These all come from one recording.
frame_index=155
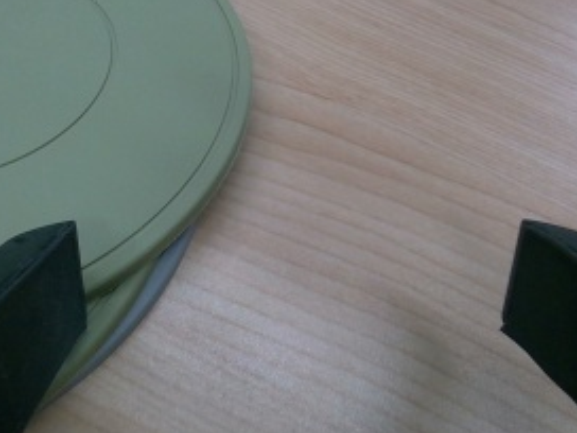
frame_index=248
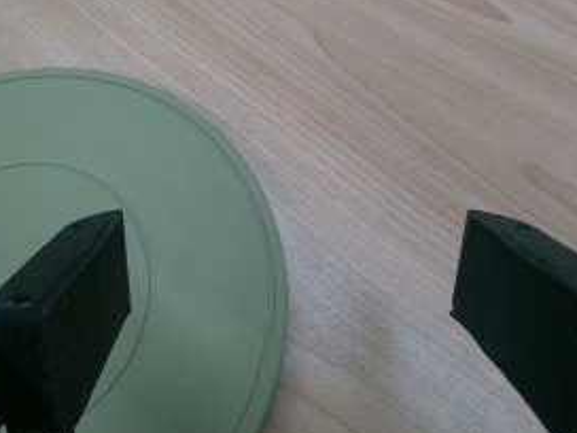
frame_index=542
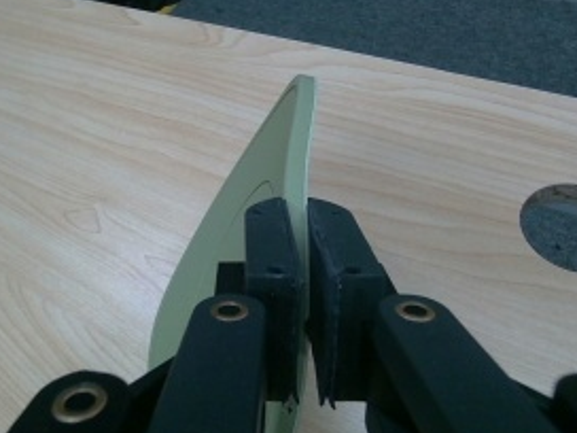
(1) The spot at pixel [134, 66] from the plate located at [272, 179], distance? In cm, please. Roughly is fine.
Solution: 26 centimetres.
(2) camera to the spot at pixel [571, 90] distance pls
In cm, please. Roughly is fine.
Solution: 102 centimetres.
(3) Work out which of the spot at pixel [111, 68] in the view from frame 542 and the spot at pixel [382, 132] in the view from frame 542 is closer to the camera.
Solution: The spot at pixel [382, 132] in the view from frame 542.
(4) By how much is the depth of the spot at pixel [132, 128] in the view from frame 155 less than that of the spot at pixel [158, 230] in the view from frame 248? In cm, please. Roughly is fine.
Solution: 4 centimetres.
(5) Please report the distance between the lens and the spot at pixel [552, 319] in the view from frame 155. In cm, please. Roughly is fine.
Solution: 8 centimetres.
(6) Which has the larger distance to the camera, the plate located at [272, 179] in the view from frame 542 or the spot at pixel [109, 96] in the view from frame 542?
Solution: The spot at pixel [109, 96] in the view from frame 542.
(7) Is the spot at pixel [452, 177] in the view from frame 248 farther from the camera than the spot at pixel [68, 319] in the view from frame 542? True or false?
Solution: False.
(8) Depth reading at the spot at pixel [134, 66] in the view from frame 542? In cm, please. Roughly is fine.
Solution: 34 centimetres.
